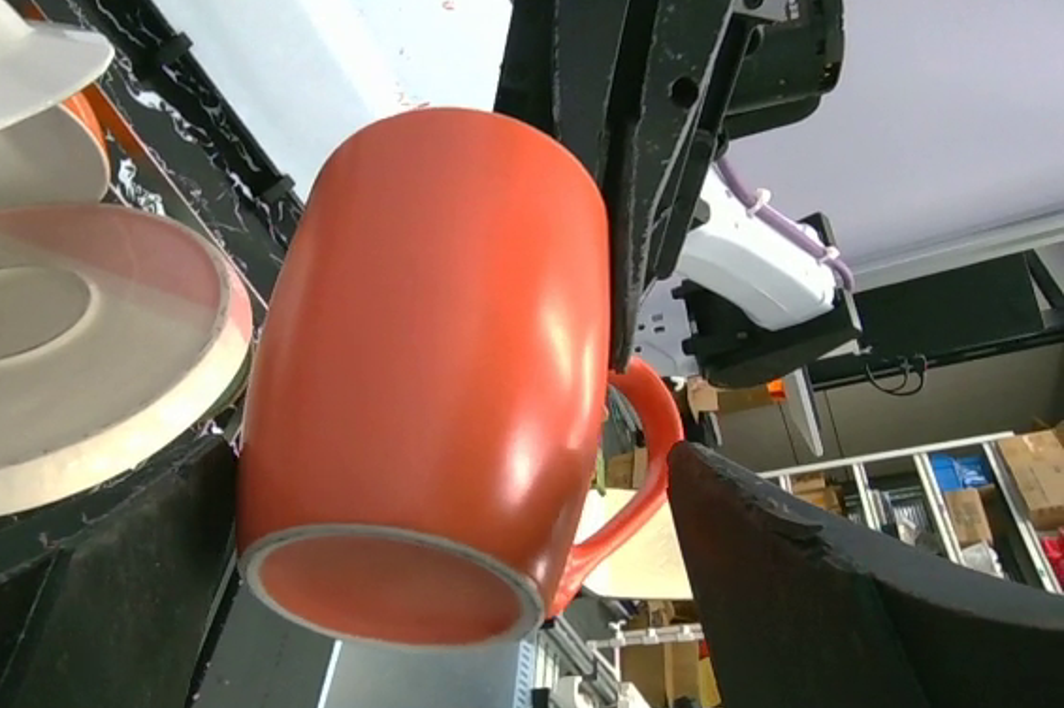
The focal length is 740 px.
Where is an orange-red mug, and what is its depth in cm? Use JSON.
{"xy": [430, 383], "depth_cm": 12.5}
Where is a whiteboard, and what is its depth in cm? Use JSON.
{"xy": [334, 10], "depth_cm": 65.7}
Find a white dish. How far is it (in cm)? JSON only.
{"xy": [44, 345], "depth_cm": 30.6}
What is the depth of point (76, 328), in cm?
31.5
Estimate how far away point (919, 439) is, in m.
3.991
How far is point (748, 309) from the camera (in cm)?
48.7
